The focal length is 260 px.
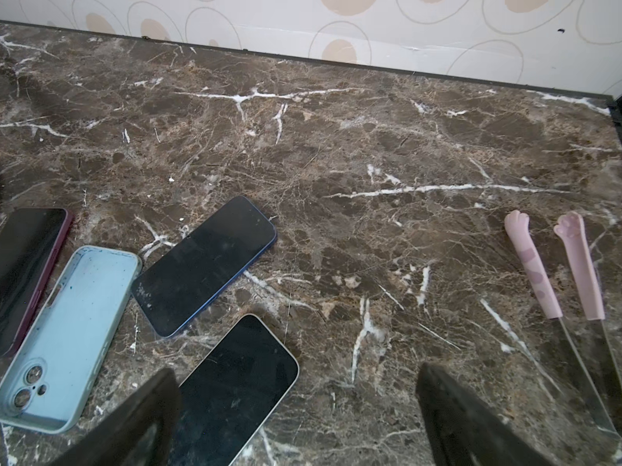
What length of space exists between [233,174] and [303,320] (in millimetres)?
183

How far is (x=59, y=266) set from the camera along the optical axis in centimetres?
26.9

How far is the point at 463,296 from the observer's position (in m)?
0.26

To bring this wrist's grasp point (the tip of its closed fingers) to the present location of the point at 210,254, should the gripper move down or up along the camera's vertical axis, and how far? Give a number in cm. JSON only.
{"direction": "up", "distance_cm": 2.8}

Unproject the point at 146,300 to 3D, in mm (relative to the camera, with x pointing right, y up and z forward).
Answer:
(-163, -63, 251)

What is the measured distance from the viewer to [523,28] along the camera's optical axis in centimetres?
35.4

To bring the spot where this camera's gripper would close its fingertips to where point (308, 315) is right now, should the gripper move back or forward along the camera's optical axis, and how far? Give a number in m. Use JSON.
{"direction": "forward", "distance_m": 0.157}

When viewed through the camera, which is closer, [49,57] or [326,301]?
[326,301]

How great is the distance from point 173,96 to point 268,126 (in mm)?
154

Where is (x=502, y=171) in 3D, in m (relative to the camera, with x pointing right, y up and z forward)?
(0.226, 0.069, 0.320)

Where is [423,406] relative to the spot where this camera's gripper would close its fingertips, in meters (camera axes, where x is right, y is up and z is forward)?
(0.045, -0.008, 0.000)

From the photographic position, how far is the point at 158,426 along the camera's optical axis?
80mm

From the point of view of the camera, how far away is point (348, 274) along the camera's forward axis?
268 millimetres

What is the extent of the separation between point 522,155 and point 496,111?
0.07m

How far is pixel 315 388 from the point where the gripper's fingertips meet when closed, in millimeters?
153

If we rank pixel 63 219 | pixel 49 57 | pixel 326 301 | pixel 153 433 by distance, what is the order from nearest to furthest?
pixel 153 433, pixel 326 301, pixel 63 219, pixel 49 57

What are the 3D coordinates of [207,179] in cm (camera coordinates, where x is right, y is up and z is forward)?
(-12.8, 6.2, 31.4)

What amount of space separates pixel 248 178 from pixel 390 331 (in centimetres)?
22.1

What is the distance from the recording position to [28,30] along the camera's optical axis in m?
0.44

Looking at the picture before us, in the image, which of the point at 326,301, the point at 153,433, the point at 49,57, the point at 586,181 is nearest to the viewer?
the point at 153,433

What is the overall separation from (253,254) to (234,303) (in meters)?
0.05

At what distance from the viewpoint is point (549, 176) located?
12.50 inches

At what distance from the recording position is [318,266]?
0.889 ft

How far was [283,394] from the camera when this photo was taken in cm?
22.3

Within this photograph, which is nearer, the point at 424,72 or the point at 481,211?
the point at 481,211

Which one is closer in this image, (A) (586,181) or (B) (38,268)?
(B) (38,268)

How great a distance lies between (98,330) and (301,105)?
0.34m
